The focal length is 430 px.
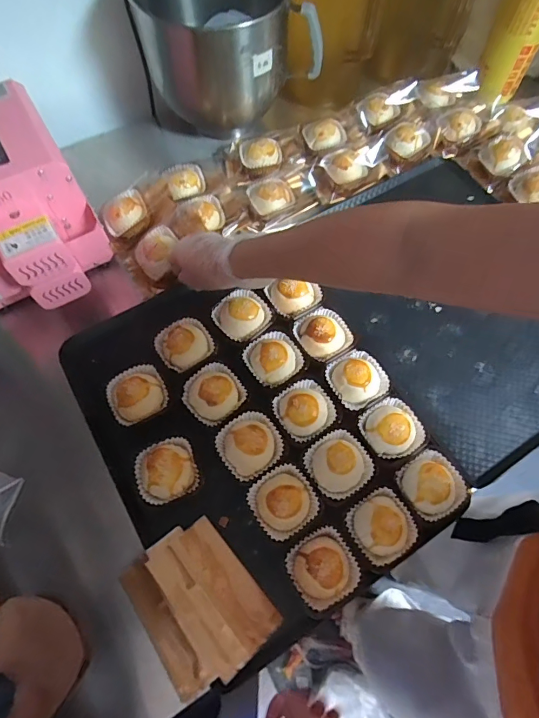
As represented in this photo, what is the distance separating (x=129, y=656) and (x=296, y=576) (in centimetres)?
45.2

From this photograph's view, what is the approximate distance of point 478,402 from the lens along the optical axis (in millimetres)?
570

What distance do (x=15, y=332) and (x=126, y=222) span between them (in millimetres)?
232

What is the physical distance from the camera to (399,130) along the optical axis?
0.722 m

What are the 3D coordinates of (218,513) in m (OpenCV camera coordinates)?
(-0.058, 0.178, 0.512)

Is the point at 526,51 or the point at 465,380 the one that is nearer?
the point at 465,380

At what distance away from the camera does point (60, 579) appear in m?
0.761

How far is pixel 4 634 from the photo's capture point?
43.7cm

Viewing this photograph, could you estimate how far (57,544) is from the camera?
78.1 centimetres

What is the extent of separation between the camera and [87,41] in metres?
0.735

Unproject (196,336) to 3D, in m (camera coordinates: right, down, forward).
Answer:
(-0.095, -0.031, 0.573)

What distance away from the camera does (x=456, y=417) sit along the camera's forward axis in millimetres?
560

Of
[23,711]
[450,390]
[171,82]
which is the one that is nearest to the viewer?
[23,711]

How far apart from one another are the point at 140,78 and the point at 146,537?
2.484 ft

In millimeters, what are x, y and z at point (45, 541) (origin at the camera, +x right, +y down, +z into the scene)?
(-383, 312, 775)

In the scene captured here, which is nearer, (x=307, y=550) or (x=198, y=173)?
(x=307, y=550)

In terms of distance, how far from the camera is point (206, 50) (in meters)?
0.618

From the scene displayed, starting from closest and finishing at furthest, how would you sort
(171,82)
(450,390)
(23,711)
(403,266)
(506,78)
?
(403,266), (23,711), (450,390), (171,82), (506,78)

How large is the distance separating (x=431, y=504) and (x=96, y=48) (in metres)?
0.887

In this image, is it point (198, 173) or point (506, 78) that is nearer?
point (198, 173)

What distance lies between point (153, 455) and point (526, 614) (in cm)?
38.8

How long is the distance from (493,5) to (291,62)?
44.8 centimetres

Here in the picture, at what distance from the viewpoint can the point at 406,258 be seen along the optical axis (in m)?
0.306
